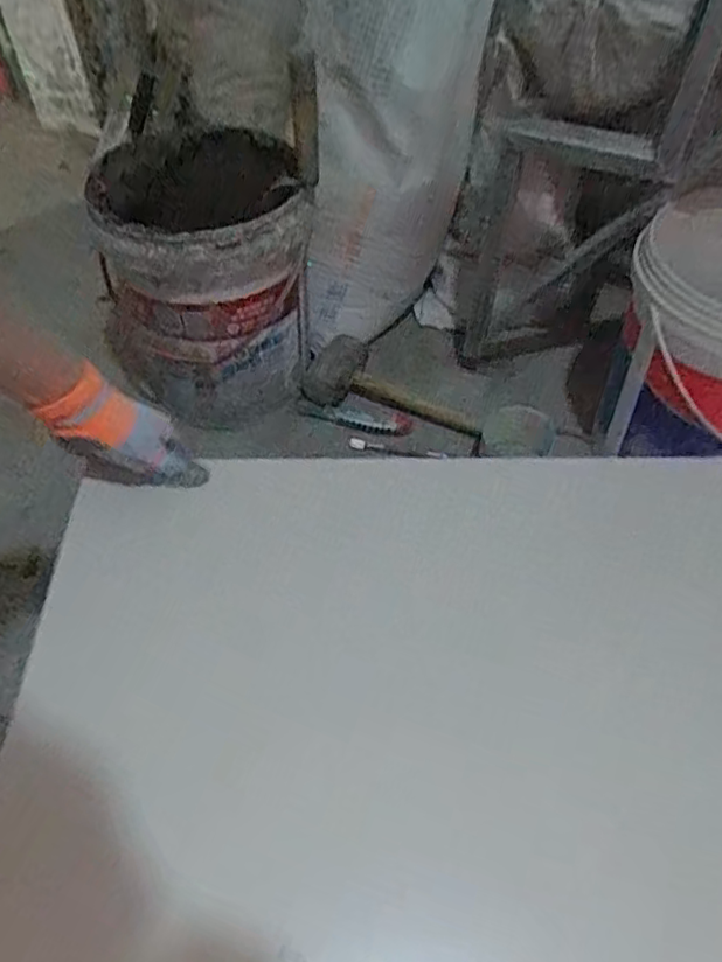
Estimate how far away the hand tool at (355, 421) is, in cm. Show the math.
Opposite edges: (299, 411), (412, 426)
Physical span across the line of sight ~ 18.6 cm
Apparent span = sqrt((412 - 299)**2 + (426 - 411)**2) = 114 px
Focal length ~ 710 px
Depth = focal length * physical span / apparent span = 710 * 18.6 / 114 = 115.8 cm
